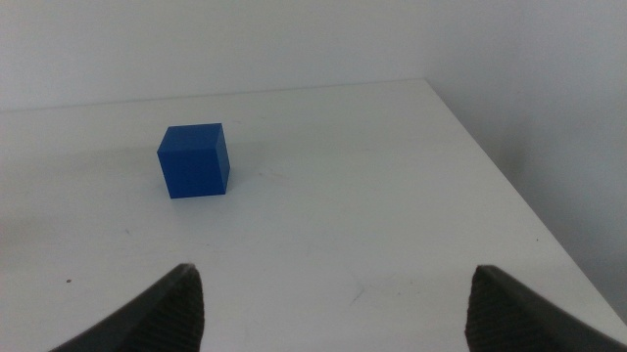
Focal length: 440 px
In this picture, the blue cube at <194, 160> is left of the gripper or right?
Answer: Left, judging by the image.
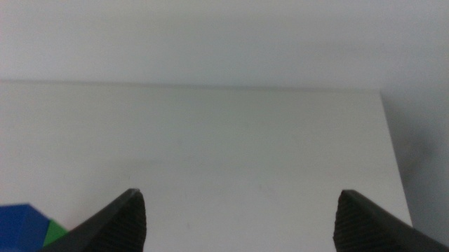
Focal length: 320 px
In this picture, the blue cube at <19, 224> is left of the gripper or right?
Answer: Left, judging by the image.
